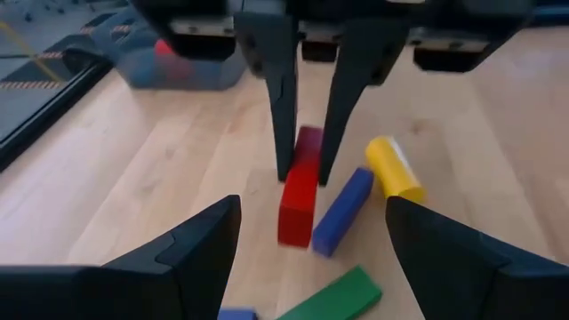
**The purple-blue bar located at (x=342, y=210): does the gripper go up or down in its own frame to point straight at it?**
down

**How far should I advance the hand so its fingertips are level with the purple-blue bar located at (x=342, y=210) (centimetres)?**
9.8 centimetres

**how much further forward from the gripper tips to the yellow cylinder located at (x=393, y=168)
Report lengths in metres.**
0.120 metres

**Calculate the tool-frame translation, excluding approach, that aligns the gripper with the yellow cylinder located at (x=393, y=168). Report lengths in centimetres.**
7.5 centimetres right, then 2.8 centimetres down

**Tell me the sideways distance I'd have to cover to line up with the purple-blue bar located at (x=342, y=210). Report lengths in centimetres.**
3.2 centimetres right

